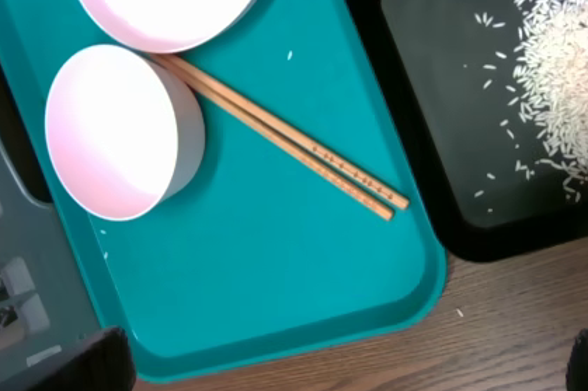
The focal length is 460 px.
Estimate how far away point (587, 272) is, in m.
0.265
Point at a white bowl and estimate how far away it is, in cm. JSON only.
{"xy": [125, 131], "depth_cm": 34.3}
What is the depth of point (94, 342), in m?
0.083
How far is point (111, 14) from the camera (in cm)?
33.8
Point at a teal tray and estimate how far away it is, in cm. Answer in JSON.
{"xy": [260, 272], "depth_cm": 34.0}
